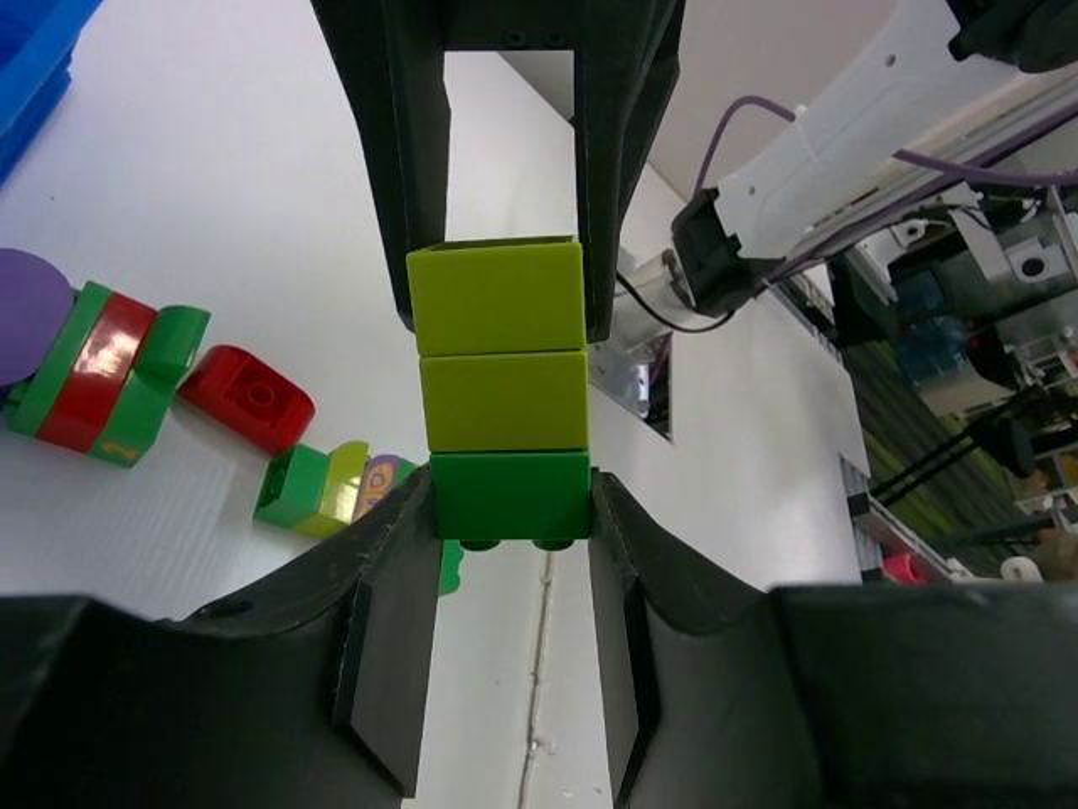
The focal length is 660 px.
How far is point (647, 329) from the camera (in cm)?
60.1
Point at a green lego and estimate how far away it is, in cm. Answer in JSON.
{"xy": [492, 496], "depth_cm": 13.4}
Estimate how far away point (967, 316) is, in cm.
401.3
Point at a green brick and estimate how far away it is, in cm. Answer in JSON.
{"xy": [507, 295], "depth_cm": 12.1}
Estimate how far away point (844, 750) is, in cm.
3.2
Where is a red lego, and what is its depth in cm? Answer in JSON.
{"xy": [233, 386], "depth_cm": 32.1}
